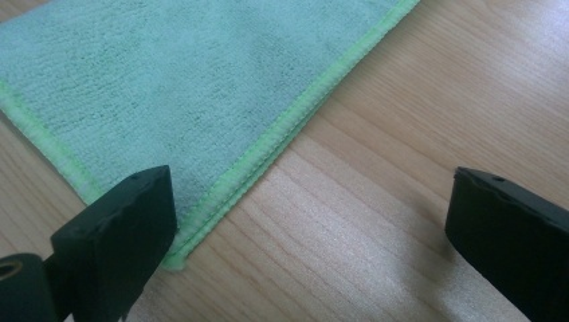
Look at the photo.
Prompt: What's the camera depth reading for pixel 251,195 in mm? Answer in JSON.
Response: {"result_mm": 106}

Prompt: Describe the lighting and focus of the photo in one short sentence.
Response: The photo is lit by soft light with a pale sheen on the table, and it is slightly soft and grainy.

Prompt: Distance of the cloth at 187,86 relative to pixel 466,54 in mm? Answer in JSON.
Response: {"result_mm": 127}

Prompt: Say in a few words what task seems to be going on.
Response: Possibly picking up or folding a cloth

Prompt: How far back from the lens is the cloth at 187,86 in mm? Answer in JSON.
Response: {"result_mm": 117}

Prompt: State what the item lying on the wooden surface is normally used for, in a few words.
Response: Wiping and cleaning surfaces

